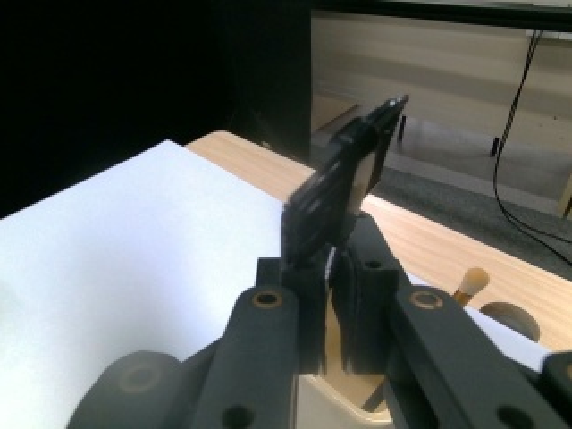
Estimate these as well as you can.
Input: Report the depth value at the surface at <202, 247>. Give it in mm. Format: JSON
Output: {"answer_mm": 425}
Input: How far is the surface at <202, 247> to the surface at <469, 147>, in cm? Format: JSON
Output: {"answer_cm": 159.4}
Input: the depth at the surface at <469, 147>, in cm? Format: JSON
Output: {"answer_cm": 169.8}
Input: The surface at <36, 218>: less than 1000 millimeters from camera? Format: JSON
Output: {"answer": true}
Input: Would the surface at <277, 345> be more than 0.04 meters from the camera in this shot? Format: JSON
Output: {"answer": true}
